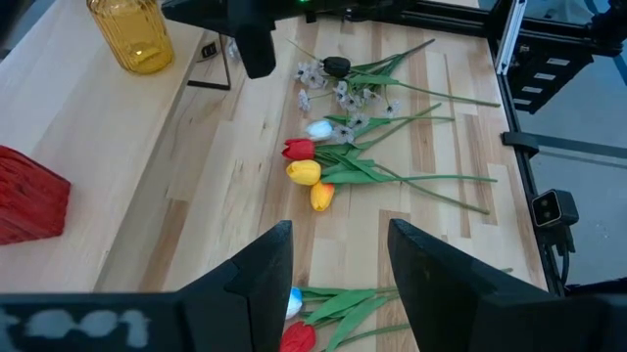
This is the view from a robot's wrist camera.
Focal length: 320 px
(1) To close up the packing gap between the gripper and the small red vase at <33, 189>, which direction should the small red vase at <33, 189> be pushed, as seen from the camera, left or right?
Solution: right
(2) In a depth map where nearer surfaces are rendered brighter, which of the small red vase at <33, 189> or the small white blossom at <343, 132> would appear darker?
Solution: the small white blossom
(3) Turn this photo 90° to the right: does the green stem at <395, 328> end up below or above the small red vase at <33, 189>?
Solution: below
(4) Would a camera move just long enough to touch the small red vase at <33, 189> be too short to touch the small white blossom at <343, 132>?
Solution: yes
